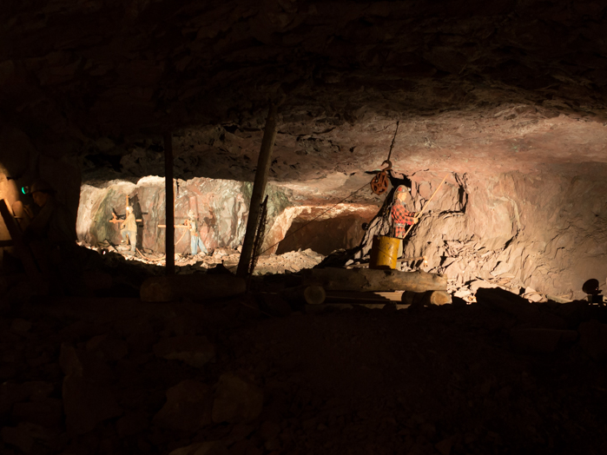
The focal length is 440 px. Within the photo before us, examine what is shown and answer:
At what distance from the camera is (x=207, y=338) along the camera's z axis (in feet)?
13.2

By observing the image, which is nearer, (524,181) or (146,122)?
(146,122)

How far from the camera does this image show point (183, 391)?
3065 mm

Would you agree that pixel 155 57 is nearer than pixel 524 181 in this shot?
Yes

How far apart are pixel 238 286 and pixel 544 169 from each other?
750 cm

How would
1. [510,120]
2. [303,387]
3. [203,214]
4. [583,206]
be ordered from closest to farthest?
1. [303,387]
2. [510,120]
3. [583,206]
4. [203,214]

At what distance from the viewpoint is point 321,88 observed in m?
6.05

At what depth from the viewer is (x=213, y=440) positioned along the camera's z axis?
107 inches

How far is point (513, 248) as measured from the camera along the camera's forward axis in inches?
398

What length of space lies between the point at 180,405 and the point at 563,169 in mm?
9286

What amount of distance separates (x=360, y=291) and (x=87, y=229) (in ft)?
57.3

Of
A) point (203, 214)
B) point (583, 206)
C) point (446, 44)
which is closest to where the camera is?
point (446, 44)

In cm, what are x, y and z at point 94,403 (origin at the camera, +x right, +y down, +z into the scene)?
(-138, 117, 302)

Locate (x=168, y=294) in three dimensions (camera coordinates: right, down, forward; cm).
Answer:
(-150, 76, 507)

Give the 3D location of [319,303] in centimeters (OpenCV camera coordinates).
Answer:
(22, 99, 568)

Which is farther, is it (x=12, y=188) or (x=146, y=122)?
(x=146, y=122)

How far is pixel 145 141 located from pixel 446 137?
5478mm

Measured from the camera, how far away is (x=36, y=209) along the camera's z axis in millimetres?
5926

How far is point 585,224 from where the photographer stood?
9.40 metres

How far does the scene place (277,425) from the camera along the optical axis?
9.34 feet

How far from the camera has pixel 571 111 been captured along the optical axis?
18.5 feet

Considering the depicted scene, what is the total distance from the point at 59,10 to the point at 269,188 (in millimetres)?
11562

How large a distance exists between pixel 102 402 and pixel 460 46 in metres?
4.59
